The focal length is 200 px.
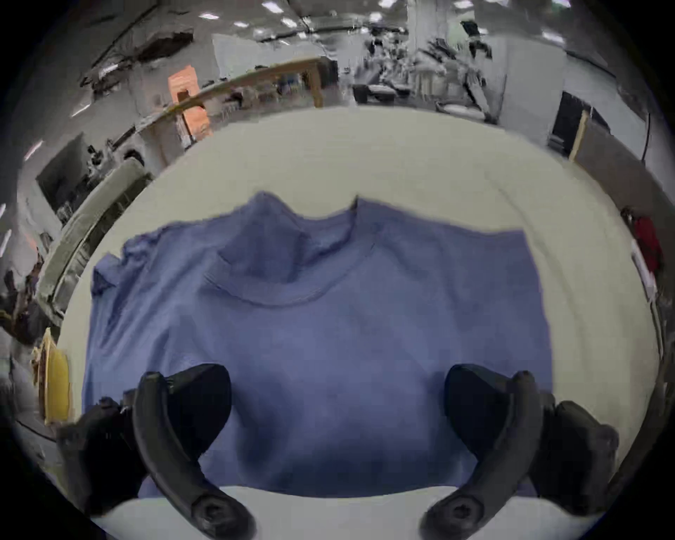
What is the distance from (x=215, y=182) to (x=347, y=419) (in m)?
0.36

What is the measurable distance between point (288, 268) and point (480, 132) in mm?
682

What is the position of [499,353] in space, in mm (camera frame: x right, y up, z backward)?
(106, -54, -95)

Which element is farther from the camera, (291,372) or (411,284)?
(411,284)

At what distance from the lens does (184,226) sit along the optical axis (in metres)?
0.20

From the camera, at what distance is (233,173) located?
0.28 meters

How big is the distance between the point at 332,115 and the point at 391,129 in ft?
0.81

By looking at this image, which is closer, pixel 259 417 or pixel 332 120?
pixel 259 417

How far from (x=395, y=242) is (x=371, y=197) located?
0.228ft

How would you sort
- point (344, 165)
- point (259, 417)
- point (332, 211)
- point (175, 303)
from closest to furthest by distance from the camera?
point (259, 417) < point (175, 303) < point (332, 211) < point (344, 165)

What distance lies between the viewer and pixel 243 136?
0.46 meters

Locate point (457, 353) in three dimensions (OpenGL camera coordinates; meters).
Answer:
(0.073, -0.050, -0.101)

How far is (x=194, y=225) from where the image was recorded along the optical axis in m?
0.19

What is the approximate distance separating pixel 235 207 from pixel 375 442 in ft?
0.86

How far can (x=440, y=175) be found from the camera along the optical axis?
226mm

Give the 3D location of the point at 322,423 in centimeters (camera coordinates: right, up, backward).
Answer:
(-0.8, -8.2, -8.7)

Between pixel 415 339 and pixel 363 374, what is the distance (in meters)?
0.04

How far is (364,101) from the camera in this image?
2.45 m

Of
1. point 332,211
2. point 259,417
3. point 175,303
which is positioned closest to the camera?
point 259,417

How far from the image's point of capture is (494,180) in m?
0.22

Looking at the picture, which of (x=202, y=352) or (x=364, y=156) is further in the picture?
(x=364, y=156)

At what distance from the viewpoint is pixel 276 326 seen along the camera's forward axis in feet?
0.41

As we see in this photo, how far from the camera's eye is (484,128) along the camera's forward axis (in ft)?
1.53
